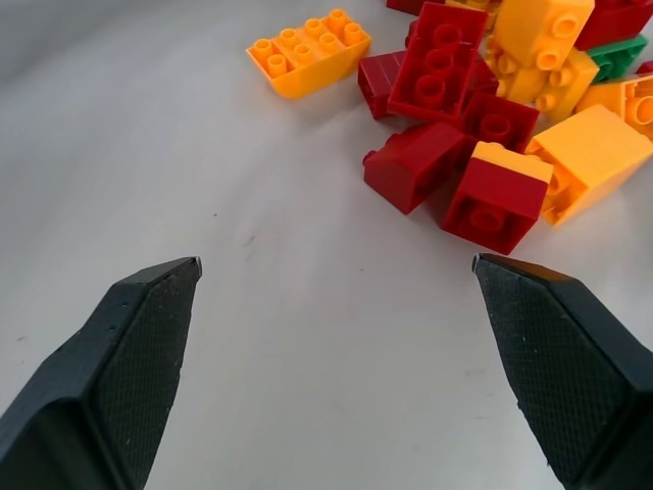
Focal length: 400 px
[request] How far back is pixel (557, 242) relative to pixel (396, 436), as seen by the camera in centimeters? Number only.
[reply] 3.4
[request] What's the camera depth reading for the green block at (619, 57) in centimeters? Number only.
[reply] 18.8
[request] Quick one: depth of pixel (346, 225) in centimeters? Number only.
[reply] 18.6
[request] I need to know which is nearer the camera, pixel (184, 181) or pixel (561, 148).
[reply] pixel (561, 148)
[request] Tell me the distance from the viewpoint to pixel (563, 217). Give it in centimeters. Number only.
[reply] 17.3
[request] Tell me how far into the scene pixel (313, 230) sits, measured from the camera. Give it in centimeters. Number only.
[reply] 18.6
